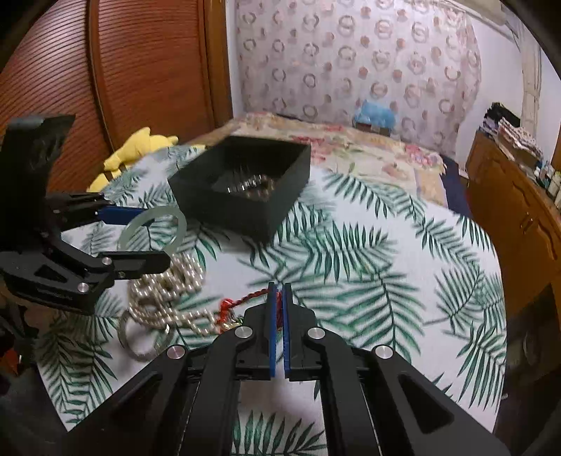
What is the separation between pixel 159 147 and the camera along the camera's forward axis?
0.642 metres

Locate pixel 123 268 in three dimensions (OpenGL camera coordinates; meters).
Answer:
(-0.100, -0.020, -0.112)

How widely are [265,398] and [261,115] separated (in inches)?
59.31

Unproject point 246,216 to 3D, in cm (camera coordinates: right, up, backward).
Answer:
(-3.1, 1.9, -20.2)

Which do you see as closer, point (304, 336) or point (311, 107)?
point (304, 336)

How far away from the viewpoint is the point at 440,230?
222 millimetres

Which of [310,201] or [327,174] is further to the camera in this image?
[327,174]

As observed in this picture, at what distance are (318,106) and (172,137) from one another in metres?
1.473

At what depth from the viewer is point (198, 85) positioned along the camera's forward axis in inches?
39.55

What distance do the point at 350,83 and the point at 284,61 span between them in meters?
0.638

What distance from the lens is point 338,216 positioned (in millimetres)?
245

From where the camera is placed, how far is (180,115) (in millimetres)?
993

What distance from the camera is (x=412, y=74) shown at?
3.783ft

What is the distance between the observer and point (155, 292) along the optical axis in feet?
0.571

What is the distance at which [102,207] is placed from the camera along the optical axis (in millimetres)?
152

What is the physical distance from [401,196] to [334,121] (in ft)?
6.125

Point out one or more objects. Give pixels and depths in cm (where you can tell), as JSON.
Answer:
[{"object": "red cord bracelet", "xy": [245, 298]}, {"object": "bangle", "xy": [179, 225]}, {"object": "yellow plush toy", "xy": [137, 151], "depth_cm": 57.7}, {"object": "pearls", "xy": [168, 284], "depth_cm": 17.8}]

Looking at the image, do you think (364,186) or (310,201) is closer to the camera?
(310,201)
